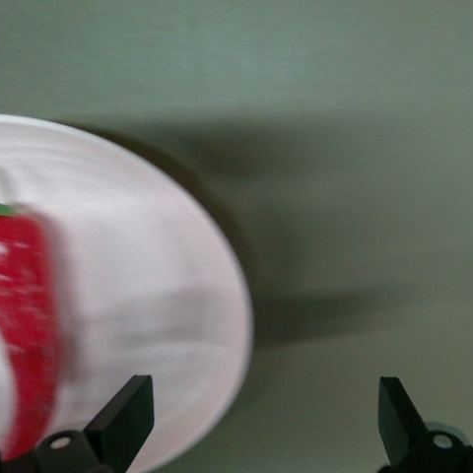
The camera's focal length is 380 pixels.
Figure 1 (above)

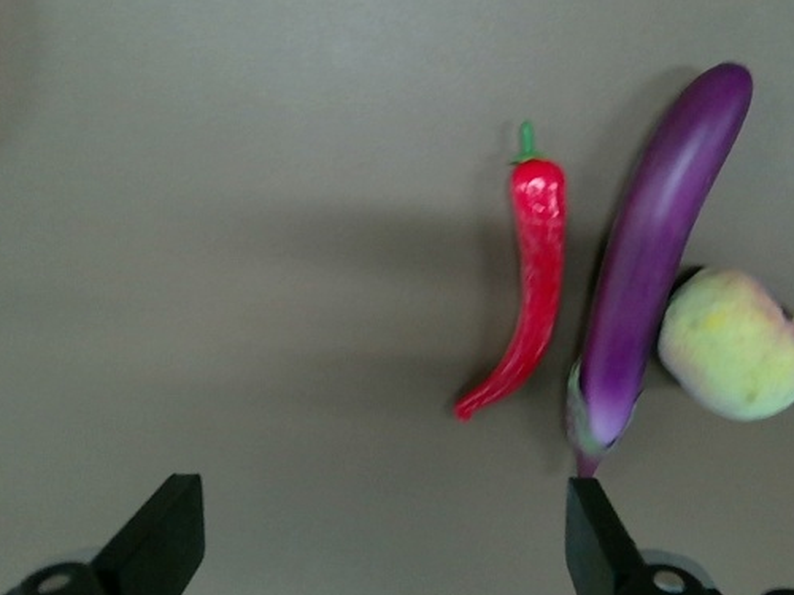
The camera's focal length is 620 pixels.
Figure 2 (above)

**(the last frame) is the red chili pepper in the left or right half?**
right

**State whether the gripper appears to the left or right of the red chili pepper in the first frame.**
right

